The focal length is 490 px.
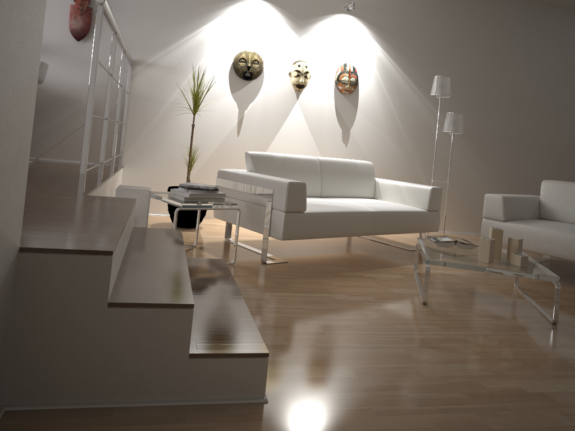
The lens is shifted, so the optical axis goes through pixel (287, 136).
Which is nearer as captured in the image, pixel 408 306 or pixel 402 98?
pixel 408 306

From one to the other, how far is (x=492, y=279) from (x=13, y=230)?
126 inches

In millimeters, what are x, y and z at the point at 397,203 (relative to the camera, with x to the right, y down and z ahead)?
(977, 593, 4376)

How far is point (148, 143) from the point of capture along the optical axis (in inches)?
190

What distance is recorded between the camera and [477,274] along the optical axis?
3.65m

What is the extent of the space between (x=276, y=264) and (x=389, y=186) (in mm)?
1634

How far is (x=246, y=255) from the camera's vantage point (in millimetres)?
3529

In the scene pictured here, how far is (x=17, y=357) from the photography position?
138cm

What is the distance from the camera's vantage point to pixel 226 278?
234 cm

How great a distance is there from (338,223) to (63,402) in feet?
7.68

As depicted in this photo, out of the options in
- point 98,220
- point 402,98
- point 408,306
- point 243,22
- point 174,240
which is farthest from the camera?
point 402,98

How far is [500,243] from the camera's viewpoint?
9.74 feet

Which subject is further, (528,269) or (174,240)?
(528,269)

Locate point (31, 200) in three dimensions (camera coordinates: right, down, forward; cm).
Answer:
(-115, 29, 220)

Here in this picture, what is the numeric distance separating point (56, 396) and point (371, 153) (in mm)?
4335

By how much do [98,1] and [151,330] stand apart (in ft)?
5.75

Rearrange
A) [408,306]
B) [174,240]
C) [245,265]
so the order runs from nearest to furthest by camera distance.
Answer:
[174,240] < [408,306] < [245,265]

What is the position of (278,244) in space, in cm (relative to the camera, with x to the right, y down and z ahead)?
(-8, 88, 399)

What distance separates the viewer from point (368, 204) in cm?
399

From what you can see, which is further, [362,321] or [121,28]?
[121,28]

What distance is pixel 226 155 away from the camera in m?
5.02

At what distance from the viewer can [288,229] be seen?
3234mm

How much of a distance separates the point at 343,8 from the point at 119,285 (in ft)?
14.1
